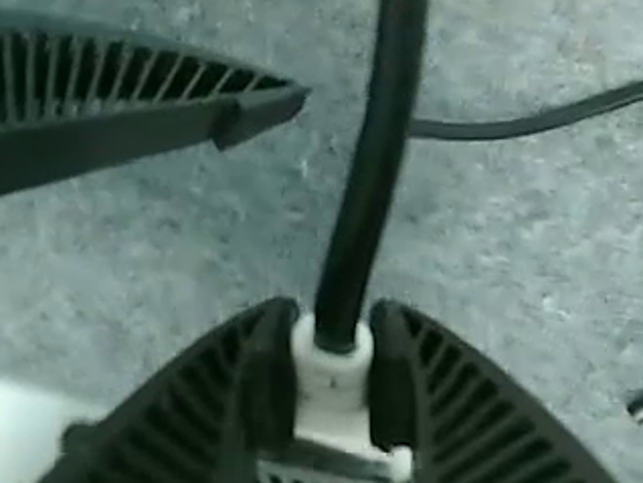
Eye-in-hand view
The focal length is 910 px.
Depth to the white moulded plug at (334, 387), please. I'd estimate 12.2 cm.
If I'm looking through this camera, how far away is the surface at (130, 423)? I'd estimate 9.9 cm.
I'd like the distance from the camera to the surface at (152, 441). It's about 9.8 cm away.
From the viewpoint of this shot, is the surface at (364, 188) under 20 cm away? yes
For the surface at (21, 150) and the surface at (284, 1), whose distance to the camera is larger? the surface at (284, 1)
